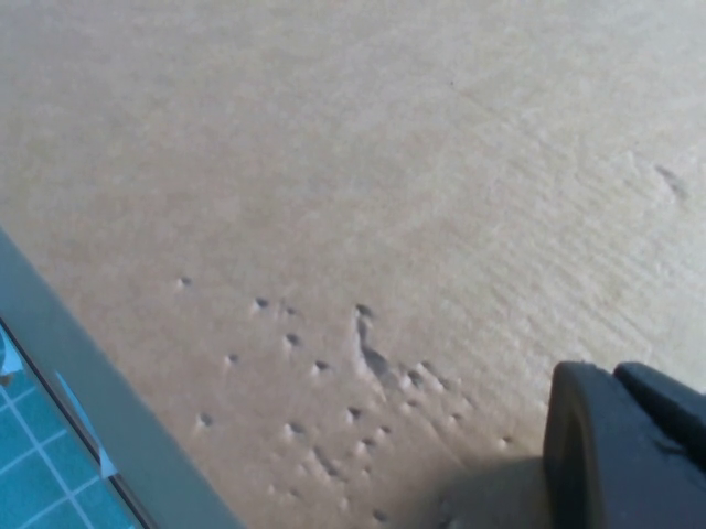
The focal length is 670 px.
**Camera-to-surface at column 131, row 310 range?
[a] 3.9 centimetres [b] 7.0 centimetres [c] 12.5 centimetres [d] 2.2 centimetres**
c

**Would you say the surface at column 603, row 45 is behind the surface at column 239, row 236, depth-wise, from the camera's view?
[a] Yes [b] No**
a

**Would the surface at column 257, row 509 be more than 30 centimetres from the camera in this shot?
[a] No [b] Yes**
a

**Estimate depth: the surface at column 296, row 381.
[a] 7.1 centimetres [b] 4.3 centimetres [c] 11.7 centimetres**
c

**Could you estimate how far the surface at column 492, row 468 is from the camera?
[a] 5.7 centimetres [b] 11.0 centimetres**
b

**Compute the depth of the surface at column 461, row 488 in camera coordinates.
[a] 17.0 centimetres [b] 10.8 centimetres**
b

